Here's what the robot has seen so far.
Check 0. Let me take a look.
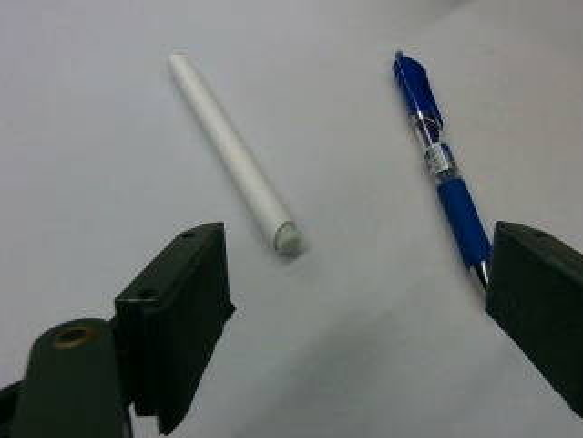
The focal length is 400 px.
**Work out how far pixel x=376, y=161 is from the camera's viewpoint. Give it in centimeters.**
18.5 centimeters

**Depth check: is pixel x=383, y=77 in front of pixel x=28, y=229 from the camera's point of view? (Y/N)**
N

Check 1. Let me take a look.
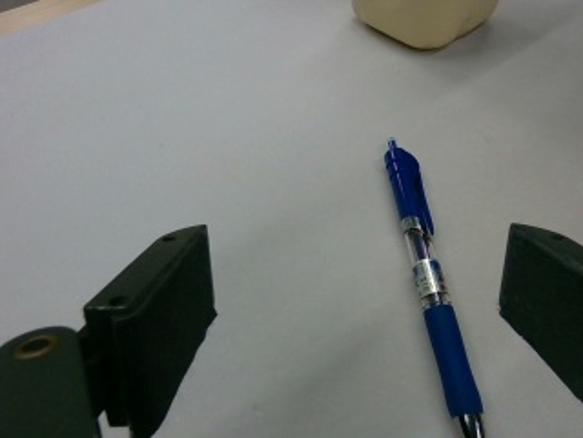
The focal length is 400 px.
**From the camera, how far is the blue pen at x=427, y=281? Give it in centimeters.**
15.5 centimeters

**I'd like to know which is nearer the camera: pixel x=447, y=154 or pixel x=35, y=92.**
Pixel x=447, y=154

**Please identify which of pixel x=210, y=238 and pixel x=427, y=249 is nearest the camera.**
Pixel x=427, y=249

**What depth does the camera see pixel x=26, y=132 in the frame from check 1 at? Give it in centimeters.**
25.5 centimeters

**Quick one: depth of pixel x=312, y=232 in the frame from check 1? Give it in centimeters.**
18.8 centimeters

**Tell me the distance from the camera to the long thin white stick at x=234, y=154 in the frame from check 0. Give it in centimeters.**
19.2 centimeters

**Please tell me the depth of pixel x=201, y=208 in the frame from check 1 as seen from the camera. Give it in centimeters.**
20.4 centimeters

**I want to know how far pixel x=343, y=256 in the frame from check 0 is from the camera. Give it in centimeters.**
15.9 centimeters

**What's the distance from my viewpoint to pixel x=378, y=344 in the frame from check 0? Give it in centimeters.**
13.8 centimeters

